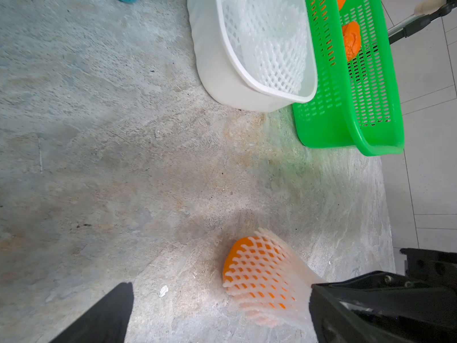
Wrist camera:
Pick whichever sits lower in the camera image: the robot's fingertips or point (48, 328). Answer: Point (48, 328)
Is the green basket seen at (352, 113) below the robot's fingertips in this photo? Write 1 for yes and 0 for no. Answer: 0
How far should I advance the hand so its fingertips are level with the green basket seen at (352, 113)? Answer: 17.6 cm
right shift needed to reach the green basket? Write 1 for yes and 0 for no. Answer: 1
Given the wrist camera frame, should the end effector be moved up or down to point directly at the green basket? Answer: Up
